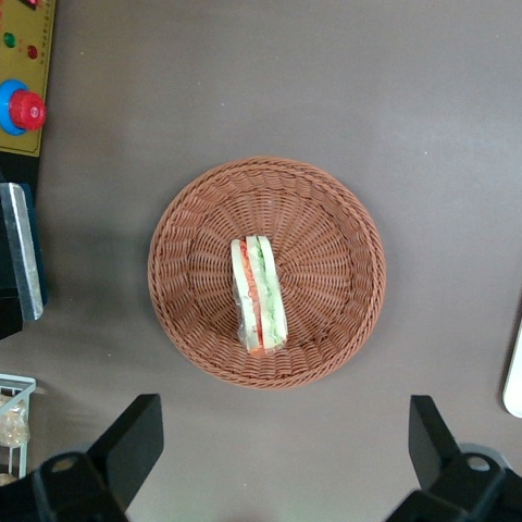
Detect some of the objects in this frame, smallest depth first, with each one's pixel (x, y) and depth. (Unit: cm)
1. wrapped sandwich: [262, 330]; 49.2 cm
2. brown wicker basket: [328, 249]; 56.1 cm

